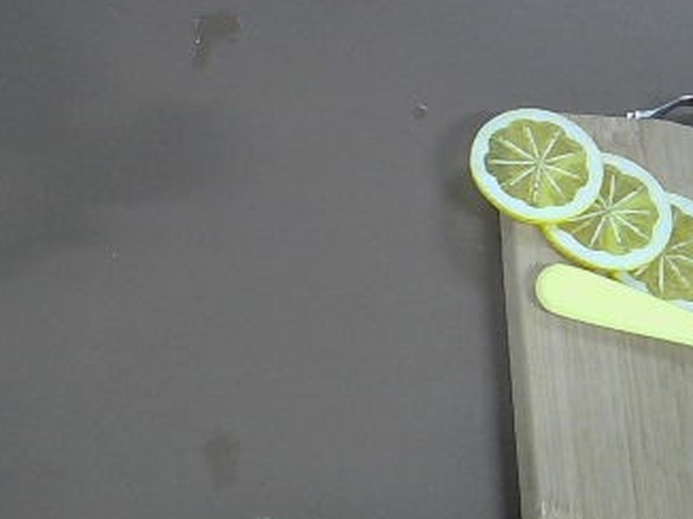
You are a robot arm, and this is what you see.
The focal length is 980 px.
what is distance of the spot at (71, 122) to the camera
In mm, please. 450 millimeters
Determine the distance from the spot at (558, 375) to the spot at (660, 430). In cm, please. 4.6 centimeters
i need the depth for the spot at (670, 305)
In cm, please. 43.9 centimeters
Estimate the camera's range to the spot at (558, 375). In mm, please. 429 millimeters
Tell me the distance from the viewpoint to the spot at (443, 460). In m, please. 0.426 meters
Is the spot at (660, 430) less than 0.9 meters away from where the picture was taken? yes
